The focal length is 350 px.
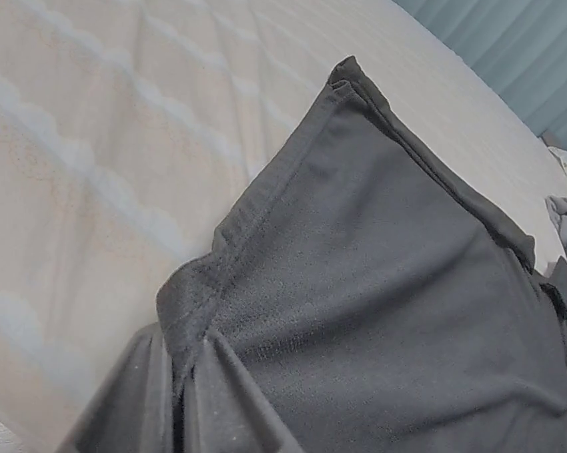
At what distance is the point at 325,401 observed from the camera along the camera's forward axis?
156 mm

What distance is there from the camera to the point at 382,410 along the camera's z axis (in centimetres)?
17.0

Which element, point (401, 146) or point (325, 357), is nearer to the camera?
point (325, 357)

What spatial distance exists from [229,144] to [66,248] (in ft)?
0.393

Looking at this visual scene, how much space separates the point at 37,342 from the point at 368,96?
32.5 cm

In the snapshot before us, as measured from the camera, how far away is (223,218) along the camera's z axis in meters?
0.182

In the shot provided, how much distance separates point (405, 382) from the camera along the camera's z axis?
7.43 inches

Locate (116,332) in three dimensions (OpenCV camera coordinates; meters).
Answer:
(-0.064, 0.045, 0.128)

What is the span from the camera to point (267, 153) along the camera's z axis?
0.226 m

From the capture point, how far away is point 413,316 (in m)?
0.224

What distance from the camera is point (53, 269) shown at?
0.395 feet

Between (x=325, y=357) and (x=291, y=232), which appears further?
(x=291, y=232)

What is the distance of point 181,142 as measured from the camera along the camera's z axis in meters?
0.190

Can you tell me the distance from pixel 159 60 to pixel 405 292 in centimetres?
22.7

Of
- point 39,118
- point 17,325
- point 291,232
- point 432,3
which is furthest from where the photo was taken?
point 432,3

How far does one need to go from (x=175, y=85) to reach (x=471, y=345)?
0.274 metres

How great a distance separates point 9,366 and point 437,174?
1.187 feet

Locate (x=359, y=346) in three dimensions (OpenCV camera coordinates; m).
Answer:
(0.041, 0.063, 0.186)

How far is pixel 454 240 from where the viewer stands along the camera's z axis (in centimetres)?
29.2

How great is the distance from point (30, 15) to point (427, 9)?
5.485ft

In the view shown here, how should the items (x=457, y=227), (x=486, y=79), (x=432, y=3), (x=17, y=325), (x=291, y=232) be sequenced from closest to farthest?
1. (x=17, y=325)
2. (x=291, y=232)
3. (x=457, y=227)
4. (x=432, y=3)
5. (x=486, y=79)

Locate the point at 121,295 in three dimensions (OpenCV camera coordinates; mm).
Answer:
(-66, 31, 134)

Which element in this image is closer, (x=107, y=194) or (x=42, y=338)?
(x=42, y=338)
